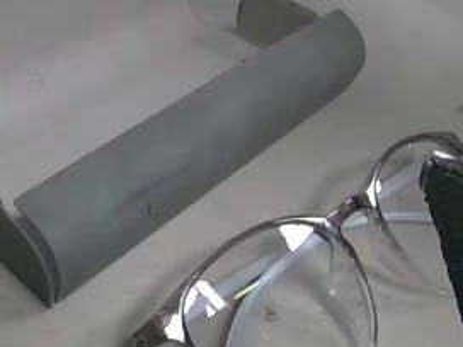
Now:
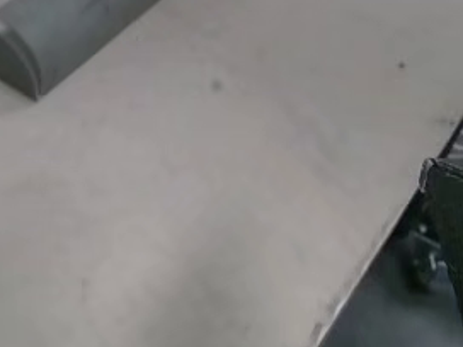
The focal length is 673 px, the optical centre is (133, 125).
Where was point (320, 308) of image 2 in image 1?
out of view
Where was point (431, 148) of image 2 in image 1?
out of view
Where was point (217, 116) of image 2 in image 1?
out of view
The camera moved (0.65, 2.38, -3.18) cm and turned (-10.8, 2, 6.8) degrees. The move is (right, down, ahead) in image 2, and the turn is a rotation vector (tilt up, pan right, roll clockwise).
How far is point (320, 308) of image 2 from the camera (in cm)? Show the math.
In image 1: out of view, so can't triangulate
Depth by eye ≈ 16.6 cm
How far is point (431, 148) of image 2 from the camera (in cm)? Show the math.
In image 1: out of view, so can't triangulate
Depth by eye ≈ 20.0 cm
